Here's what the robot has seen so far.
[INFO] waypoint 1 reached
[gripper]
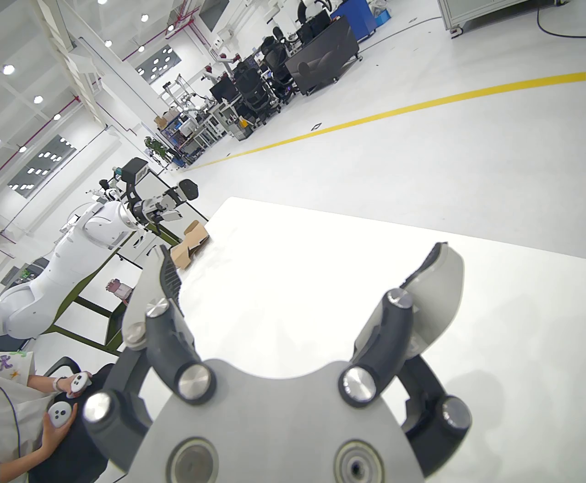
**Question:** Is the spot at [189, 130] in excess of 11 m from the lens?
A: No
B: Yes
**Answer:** A

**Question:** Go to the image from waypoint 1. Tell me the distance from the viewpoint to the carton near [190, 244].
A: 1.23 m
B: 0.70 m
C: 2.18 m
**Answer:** B

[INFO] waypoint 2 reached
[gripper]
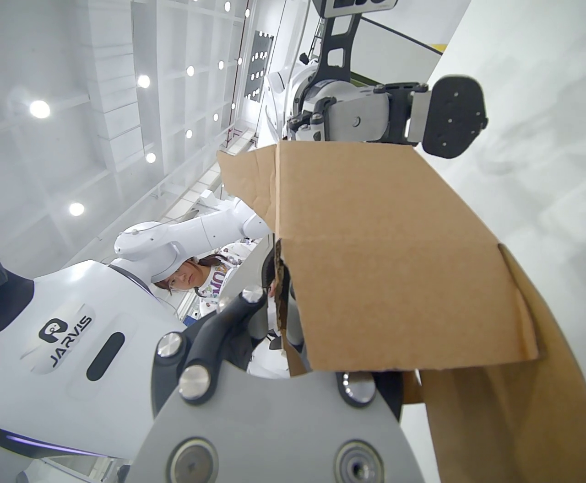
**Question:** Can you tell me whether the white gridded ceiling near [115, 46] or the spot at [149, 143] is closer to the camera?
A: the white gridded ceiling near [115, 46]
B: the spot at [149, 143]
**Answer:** A

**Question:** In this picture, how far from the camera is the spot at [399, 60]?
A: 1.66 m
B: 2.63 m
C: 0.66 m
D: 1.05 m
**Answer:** D

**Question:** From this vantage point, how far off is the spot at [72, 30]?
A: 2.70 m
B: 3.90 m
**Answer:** A

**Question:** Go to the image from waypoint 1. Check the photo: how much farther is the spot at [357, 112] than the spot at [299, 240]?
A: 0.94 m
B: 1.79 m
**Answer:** B

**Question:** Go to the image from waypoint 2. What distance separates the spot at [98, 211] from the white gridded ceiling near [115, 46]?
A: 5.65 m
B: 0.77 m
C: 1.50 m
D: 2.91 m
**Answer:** D

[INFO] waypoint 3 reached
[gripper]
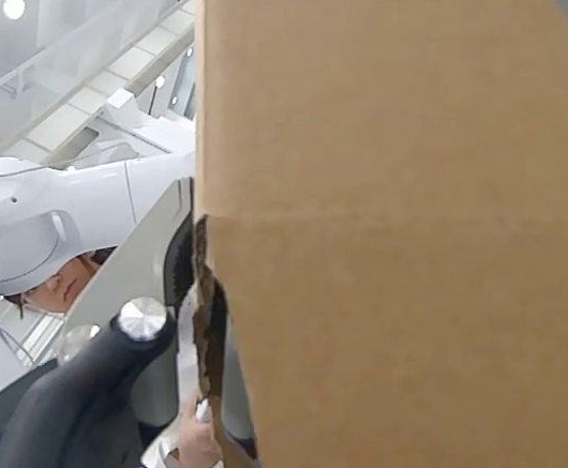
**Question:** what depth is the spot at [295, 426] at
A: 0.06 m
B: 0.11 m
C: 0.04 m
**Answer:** A

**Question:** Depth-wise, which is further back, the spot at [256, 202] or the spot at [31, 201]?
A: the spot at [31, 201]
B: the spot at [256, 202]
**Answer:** A

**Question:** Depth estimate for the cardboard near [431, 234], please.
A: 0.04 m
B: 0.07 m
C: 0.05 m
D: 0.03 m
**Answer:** B

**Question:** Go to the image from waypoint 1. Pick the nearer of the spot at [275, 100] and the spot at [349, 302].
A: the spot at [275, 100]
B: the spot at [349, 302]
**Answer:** B

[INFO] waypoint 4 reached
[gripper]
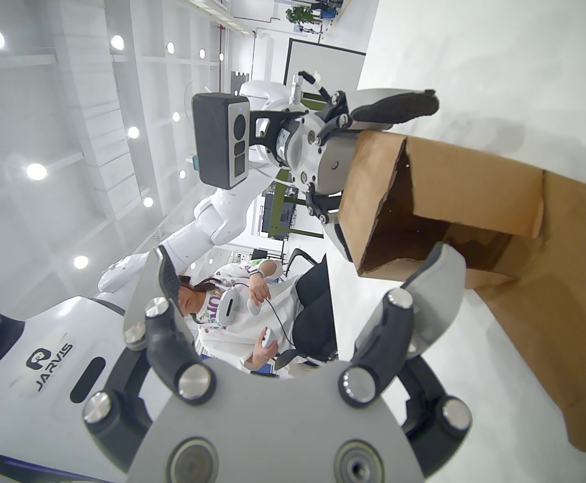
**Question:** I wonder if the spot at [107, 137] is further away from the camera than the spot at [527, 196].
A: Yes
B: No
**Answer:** A

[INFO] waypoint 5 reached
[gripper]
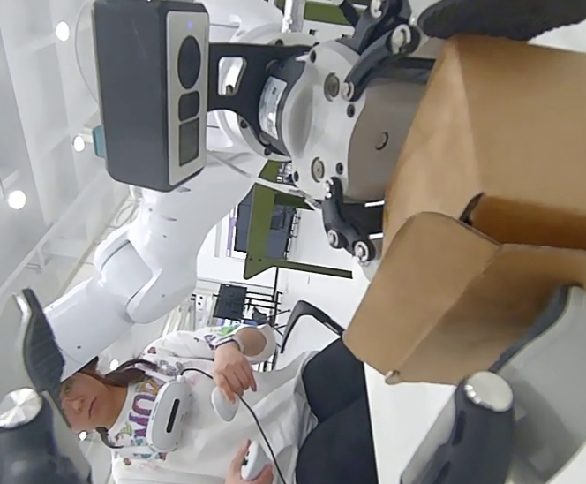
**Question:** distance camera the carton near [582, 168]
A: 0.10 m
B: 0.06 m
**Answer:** A

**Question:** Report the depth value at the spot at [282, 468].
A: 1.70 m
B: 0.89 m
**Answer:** B

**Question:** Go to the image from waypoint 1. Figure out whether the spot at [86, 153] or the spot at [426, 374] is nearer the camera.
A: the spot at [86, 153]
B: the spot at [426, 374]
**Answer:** B

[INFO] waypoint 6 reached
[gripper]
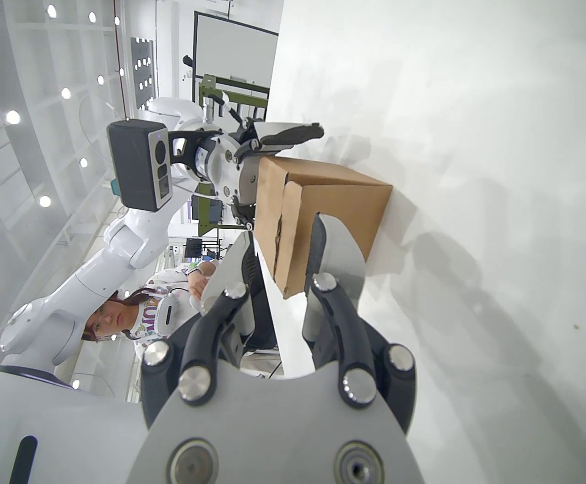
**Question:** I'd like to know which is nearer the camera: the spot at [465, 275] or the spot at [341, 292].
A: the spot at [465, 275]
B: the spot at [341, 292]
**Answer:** B

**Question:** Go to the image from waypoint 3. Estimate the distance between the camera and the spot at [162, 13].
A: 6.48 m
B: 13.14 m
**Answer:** A

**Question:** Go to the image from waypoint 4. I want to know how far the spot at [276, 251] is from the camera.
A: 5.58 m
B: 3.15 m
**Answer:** A

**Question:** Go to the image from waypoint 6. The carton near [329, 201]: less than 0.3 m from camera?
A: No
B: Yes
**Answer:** B

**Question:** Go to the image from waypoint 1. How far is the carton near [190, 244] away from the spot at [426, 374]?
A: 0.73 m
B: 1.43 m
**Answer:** A

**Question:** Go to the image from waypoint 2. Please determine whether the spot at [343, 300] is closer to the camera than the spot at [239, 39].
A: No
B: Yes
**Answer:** B

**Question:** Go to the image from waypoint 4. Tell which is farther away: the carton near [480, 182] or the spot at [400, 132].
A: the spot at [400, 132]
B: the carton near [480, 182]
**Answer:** A

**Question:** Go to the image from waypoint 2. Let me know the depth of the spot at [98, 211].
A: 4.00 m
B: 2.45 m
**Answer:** A

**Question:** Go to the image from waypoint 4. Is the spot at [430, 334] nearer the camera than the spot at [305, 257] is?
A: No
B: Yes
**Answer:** B

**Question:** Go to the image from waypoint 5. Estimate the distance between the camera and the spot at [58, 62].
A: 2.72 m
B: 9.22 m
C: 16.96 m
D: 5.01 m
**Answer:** D

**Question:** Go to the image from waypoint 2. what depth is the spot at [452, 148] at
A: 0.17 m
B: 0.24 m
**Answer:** A

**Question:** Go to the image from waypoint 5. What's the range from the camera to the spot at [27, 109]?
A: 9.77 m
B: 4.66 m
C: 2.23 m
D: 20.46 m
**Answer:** B

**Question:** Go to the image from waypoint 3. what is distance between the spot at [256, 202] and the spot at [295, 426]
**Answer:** 0.03 m

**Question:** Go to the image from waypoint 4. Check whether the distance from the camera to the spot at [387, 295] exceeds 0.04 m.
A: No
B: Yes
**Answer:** B

